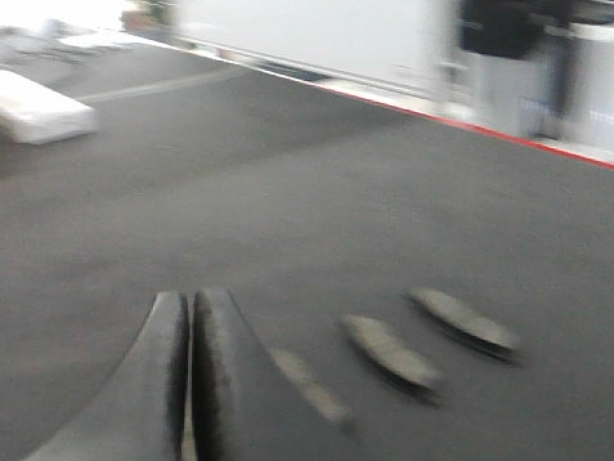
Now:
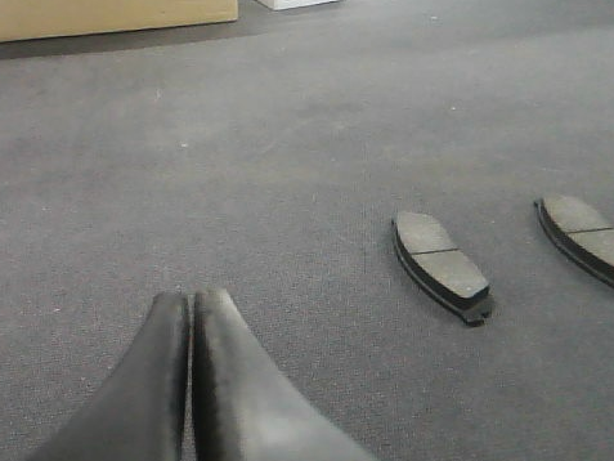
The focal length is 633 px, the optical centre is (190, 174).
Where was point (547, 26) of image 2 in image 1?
[257, 154]
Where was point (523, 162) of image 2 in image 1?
[245, 311]
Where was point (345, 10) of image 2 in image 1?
[91, 142]
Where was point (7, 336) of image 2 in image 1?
out of view
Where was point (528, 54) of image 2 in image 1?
[243, 188]
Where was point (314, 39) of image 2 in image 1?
[66, 180]
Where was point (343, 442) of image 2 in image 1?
on the gripper
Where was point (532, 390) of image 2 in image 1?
out of view
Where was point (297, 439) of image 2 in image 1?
on the gripper
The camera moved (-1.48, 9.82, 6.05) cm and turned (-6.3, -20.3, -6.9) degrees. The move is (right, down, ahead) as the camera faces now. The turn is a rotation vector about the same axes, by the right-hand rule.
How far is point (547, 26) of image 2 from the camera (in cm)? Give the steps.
In image 1: (257, 154)
Lens distortion: small
Without the rotation = (257, 154) rotated by (6.3, 20.3, 6.9) degrees = (512, 101)
Shift in y = 101 - 26 = 75 px
Pixels from centre = 101 - 174 = -73 px
Depth = (focal length * move down - pixels from centre * move ahead) / shift = (633 * 9.82 - (-73) * 6.05) / 75 = (6216.06 - (-441.65)) / 75 = 6657.71 / 75 = 88.8 cm
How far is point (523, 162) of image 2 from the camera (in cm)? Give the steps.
In image 1: (245, 311)
Lens distortion: small
Without the rotation = (245, 311) rotated by (6.3, 20.3, 6.9) degrees = (470, 269)
Shift in y = 269 - 162 = 107 px
Pixels from centre = 269 - 174 = 95 px
Depth = (focal length * move down - pixels from centre * move ahead) / shift = (633 * 9.82 - 95 * 6.05) / 107 = (6216.06 - 574.75) / 107 = 5641.31 / 107 = 52.7 cm
